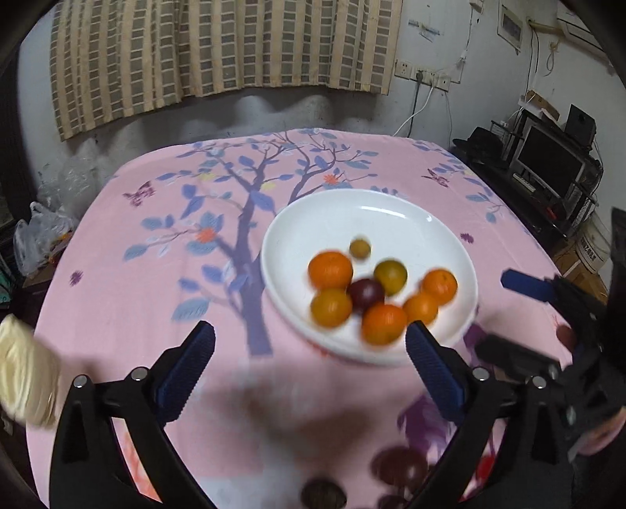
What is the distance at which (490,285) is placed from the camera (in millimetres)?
269

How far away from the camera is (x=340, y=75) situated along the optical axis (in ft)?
2.141

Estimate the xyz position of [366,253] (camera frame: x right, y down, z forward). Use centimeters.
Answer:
(6.5, -0.5, 27.5)

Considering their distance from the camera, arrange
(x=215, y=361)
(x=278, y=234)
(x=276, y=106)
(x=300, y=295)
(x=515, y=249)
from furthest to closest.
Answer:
(x=276, y=106) → (x=515, y=249) → (x=278, y=234) → (x=300, y=295) → (x=215, y=361)

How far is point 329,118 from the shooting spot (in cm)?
91.5

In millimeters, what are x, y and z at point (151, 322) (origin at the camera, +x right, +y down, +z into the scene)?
(-166, 68, 207)

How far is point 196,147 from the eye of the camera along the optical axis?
0.474 meters

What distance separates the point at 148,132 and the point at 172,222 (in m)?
0.782

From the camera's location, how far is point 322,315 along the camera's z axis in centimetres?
20.1

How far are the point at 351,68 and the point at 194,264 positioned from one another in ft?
2.697

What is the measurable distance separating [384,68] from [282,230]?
2.769ft

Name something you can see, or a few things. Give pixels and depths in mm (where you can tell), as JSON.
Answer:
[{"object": "white plate", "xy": [297, 219], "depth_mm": 303}, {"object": "monitor", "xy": [551, 165]}, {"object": "dark purple plum", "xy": [366, 293], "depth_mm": 210}, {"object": "greenish fruit", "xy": [390, 276], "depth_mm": 232}]

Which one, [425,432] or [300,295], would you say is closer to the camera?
[425,432]

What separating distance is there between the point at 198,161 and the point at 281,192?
209 mm

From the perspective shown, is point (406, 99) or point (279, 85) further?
point (406, 99)

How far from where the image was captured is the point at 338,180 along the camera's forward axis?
1.316 feet

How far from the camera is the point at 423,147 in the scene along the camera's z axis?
0.572m

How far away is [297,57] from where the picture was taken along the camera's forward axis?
25.19 inches
